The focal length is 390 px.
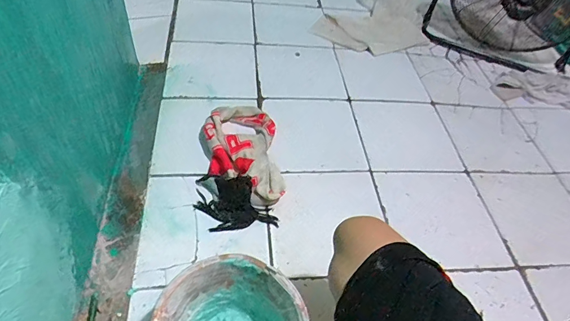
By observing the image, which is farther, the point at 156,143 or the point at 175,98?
the point at 175,98

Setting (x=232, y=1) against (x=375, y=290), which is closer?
(x=375, y=290)

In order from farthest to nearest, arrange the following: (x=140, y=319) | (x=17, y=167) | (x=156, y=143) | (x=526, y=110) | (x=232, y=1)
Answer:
(x=232, y=1), (x=526, y=110), (x=156, y=143), (x=140, y=319), (x=17, y=167)

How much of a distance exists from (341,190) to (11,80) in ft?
2.442

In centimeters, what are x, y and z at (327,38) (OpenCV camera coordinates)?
(18.1, -51.7, 163.8)

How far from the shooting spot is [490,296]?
892 millimetres

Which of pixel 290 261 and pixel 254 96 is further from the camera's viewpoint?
pixel 254 96

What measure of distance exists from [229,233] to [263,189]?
0.456 feet

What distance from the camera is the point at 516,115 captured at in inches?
54.53

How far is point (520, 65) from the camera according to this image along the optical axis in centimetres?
164.9

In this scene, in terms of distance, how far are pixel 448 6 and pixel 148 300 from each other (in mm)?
1869

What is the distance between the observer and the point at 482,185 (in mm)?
1107

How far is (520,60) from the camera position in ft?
5.442

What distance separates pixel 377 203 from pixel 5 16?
0.867 metres

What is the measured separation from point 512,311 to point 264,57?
1126 mm

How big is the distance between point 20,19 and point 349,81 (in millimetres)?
1402

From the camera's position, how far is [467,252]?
1036mm

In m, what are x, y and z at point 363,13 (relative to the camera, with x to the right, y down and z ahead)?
(0.389, -0.732, 1.916)

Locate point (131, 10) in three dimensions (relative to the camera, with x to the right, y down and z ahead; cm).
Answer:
(-74.8, -73.2, 188.0)

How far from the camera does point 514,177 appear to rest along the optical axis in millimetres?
1128

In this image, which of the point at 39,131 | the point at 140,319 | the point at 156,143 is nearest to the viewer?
the point at 39,131

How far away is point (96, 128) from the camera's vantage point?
0.884m

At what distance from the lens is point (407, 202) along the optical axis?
1.061m
